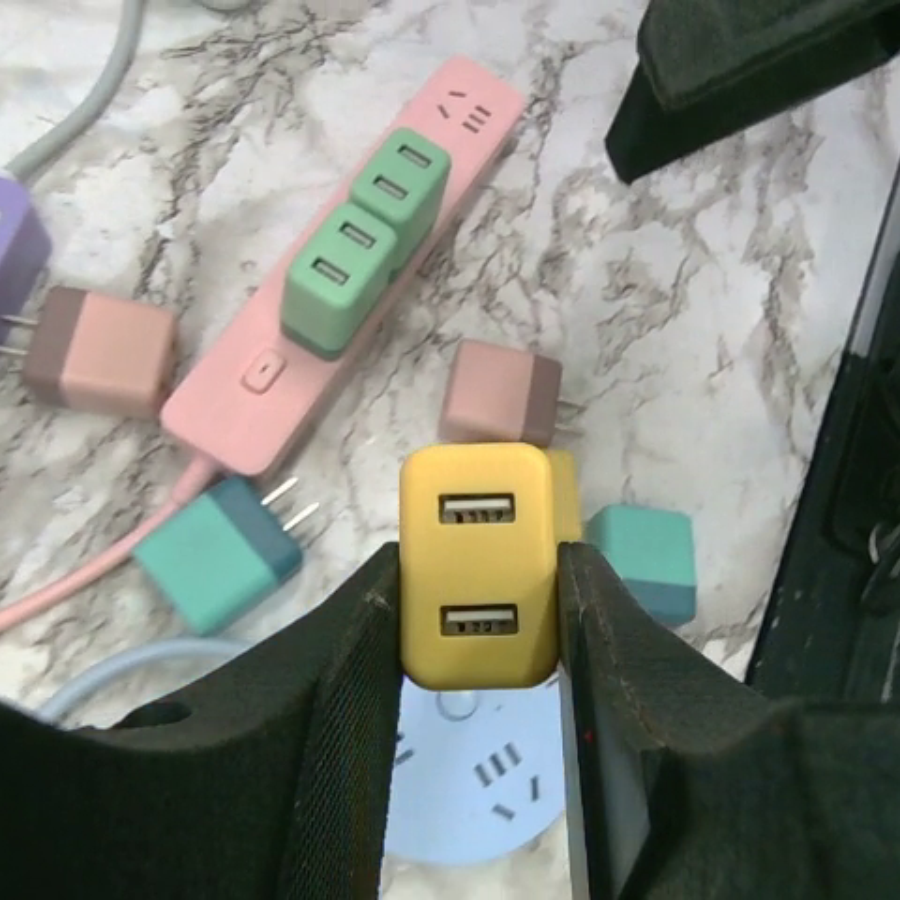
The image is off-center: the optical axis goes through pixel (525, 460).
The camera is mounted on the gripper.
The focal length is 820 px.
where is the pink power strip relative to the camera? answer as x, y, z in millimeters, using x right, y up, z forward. -101, 25, 303
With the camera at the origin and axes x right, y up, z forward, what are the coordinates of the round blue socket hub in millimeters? -15, -109, 281
